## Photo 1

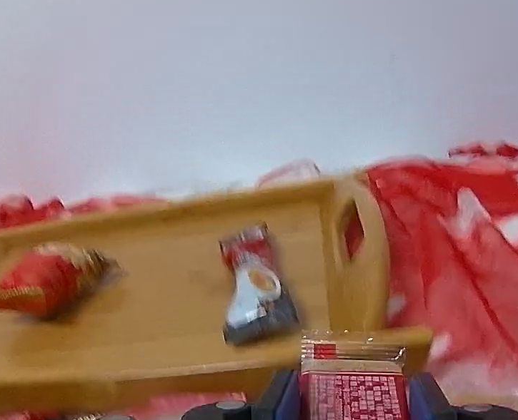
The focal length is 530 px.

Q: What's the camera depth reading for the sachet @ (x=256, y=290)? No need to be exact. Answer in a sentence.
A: Its depth is about 27 centimeters.
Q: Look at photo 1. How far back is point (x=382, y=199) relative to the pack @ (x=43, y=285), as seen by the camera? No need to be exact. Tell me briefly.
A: By about 15 centimeters.
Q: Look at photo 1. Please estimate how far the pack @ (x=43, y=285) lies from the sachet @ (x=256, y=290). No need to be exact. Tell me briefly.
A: Estimated: 14 centimeters.
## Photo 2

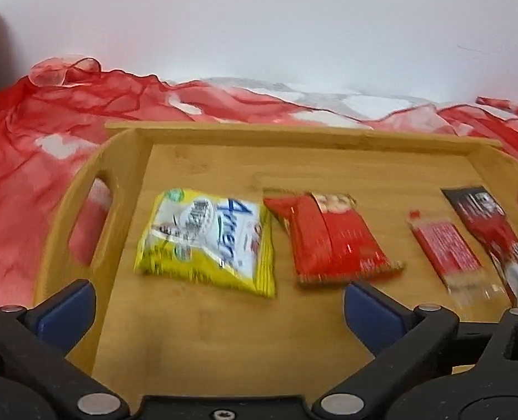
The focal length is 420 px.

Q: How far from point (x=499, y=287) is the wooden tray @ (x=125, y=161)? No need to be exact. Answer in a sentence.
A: They're about 28 centimeters apart.
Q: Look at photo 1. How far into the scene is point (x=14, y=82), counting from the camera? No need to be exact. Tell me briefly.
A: Looks like 69 centimeters.
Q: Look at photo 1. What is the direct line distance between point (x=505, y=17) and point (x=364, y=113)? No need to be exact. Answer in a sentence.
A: That's roughly 22 centimeters.
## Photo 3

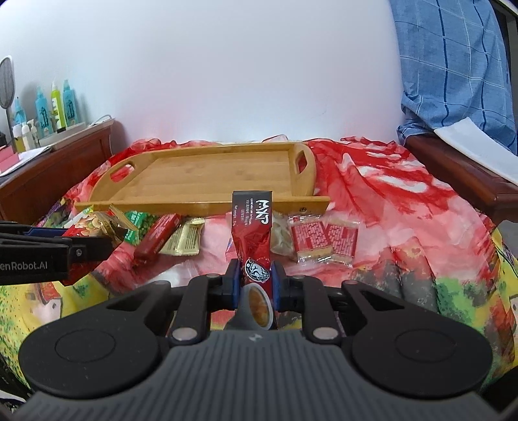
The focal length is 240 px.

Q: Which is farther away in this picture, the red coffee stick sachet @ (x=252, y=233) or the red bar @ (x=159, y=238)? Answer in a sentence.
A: The red bar is farther.
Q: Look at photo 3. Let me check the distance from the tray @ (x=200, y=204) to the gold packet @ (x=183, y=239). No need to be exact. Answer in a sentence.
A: They're about 5 centimeters apart.
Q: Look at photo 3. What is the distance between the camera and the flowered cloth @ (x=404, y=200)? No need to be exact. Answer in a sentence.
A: The depth is 31 centimeters.
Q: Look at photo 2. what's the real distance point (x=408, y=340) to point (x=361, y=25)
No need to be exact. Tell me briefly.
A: 54 centimeters or so.
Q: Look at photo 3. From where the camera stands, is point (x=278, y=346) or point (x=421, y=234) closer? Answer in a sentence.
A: Point (x=278, y=346) is closer.
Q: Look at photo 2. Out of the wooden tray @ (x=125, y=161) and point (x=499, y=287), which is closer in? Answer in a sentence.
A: Point (x=499, y=287) sits closer.
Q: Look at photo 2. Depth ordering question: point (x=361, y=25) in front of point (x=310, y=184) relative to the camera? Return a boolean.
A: False
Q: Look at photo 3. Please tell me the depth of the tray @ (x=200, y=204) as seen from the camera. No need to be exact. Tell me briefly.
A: Maybe 29 centimeters.
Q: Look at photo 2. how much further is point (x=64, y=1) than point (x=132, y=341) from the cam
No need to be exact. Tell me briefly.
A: by 27 centimeters
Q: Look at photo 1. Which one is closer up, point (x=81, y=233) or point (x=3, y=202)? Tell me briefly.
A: Going with point (x=81, y=233).
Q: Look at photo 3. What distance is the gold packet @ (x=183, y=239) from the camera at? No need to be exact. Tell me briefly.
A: Roughly 25 centimeters from the viewpoint.
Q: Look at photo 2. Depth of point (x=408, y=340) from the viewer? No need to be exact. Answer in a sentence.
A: It's about 8 centimeters away.
